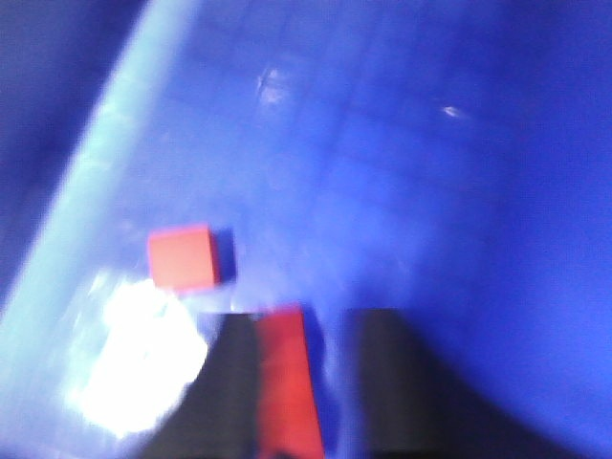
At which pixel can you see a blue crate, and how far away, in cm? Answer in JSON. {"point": [459, 172], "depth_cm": 35}
